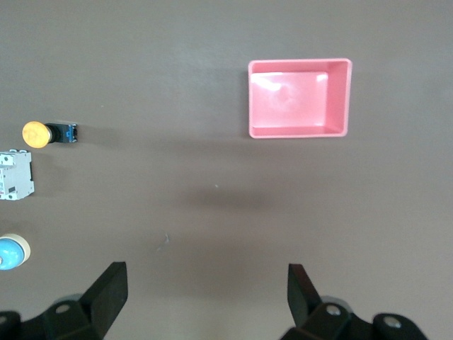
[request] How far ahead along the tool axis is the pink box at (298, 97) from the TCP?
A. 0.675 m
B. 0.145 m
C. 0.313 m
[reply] C
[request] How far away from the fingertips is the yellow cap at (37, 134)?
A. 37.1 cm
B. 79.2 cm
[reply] A
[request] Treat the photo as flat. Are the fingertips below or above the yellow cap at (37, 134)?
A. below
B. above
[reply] A
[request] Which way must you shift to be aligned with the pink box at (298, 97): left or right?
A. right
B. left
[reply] A
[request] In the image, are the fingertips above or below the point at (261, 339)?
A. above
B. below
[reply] A
